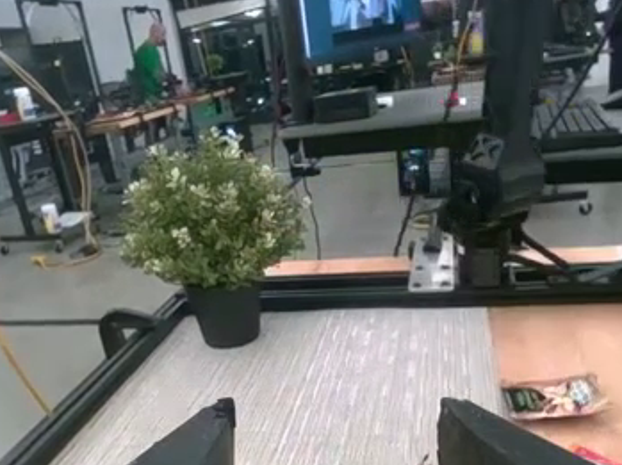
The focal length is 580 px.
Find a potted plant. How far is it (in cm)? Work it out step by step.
Pixel: (211, 220)
Edges: (140, 170), (263, 276)
Apparent size = √((263 - 140)² + (276 - 170)²) = 162 px
Actual size ≈ 16.1 cm
Distance from the camera = focal length × actual size / apparent size = 580 × 16.1 / 162 = 57.6 cm
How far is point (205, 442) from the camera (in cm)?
8.6
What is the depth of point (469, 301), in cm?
63.3
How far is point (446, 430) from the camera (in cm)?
10.1
